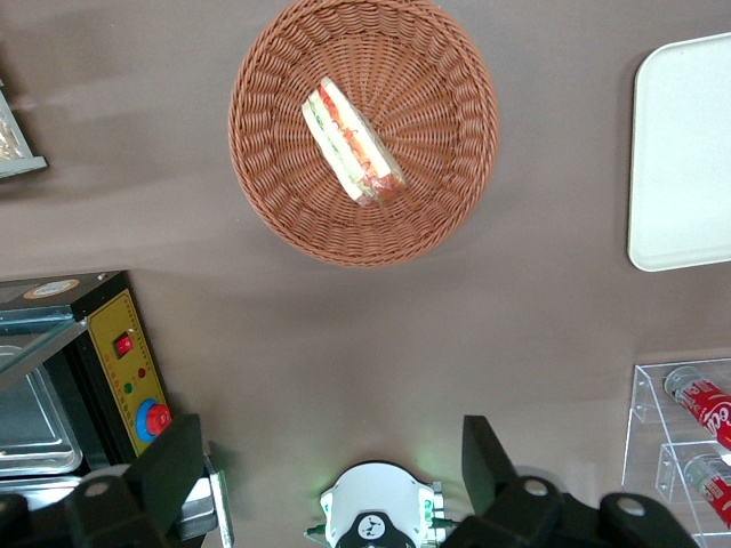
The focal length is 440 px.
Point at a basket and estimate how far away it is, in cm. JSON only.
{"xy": [363, 234], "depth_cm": 55.6}
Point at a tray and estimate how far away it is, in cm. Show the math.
Pixel: (680, 148)
Endpoints: (679, 42), (679, 267)
Apparent size = 267 - 42 = 225 px
True size ≈ 26.5 cm
Distance = focal length · true size / apparent size = 440 · 26.5 / 225 = 51.8 cm
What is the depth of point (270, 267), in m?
0.599
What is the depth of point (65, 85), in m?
0.525
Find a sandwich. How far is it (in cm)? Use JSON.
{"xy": [351, 143], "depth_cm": 44.3}
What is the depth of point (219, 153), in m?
0.546
